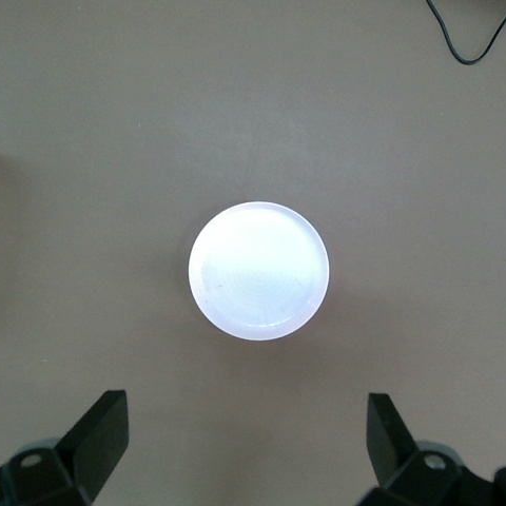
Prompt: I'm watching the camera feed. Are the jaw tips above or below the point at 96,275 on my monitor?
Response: below

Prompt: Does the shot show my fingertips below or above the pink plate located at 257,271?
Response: below

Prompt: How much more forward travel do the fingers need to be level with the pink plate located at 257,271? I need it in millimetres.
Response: 393 millimetres

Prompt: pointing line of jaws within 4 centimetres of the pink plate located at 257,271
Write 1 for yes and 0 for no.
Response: 1

